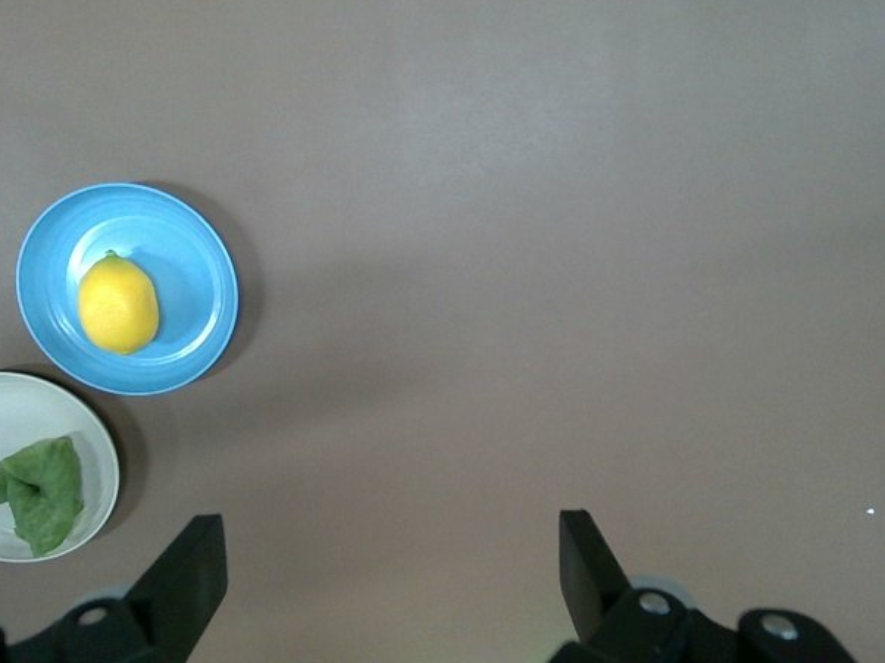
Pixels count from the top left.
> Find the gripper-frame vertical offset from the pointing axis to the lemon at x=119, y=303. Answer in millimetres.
Up by 30 millimetres
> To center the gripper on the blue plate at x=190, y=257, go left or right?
Left
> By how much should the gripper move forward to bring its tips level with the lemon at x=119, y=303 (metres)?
0.325 metres
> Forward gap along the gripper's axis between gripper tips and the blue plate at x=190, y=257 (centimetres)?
38.2 centimetres
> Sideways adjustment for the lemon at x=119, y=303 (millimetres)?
Left by 251 millimetres
